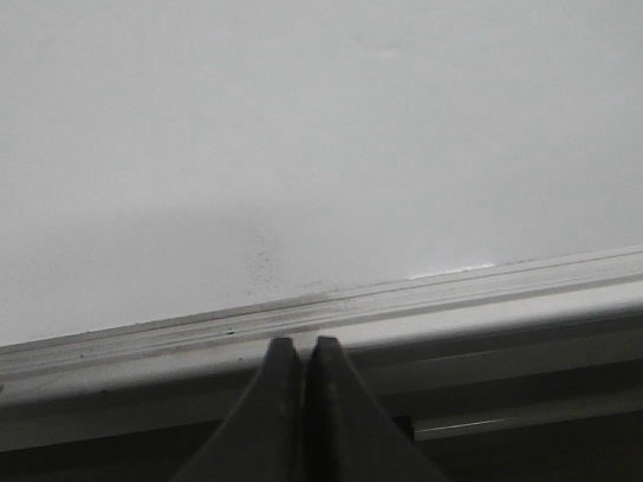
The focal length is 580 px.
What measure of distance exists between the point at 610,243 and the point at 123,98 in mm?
162

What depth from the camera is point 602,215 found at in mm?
182

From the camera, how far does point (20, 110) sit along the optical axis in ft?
0.642

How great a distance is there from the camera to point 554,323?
0.579ft

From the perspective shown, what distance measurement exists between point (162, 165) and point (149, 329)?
5.4cm

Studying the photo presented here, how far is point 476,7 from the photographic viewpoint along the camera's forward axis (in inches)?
7.29

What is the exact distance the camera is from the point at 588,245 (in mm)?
182

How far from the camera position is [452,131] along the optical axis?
0.608ft

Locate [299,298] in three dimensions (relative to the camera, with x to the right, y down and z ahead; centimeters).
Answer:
(-0.7, 1.8, 18.9)

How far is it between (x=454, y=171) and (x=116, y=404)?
0.414ft

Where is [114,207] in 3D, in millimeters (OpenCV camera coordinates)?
(-69, -11, 193)

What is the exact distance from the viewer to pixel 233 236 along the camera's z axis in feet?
0.625

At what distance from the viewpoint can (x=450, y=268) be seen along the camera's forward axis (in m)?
0.185

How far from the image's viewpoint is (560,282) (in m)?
0.182

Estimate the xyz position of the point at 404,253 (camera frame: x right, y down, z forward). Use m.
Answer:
(0.026, 0.004, 0.186)

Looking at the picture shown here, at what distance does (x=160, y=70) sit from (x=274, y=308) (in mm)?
89

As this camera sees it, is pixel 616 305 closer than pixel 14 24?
Yes

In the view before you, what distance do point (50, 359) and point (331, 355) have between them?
0.408ft

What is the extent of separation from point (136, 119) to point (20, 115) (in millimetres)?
41
